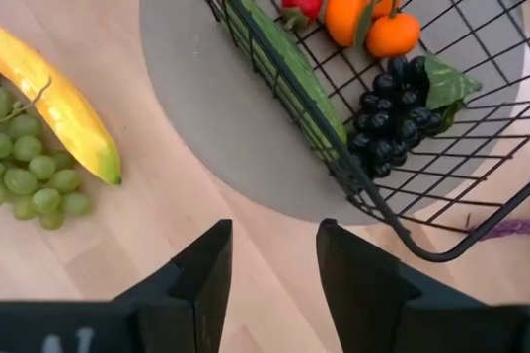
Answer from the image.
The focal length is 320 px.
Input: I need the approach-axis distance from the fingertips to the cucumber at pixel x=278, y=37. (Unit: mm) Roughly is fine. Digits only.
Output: 178
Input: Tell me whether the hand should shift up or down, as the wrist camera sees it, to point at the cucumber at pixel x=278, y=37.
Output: up
